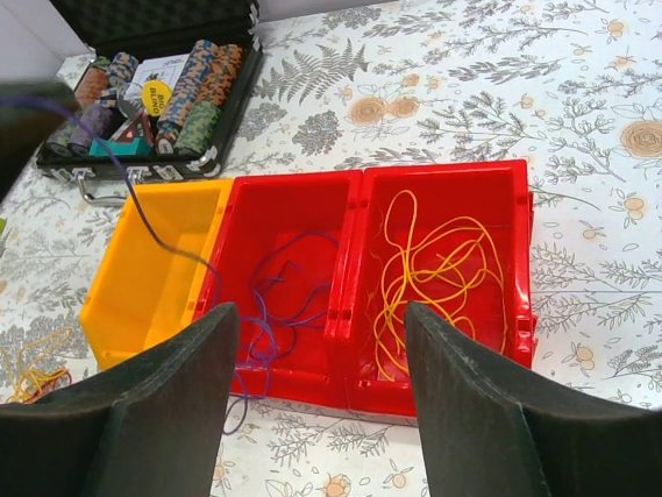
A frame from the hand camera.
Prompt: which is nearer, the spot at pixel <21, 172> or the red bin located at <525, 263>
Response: the spot at pixel <21, 172>

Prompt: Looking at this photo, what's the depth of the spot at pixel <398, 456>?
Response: about 13.1 inches

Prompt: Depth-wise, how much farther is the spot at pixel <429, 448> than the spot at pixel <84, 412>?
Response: about 2.2 inches

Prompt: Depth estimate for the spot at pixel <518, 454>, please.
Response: about 2.5 inches

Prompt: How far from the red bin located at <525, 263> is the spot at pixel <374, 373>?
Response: about 5.3 inches

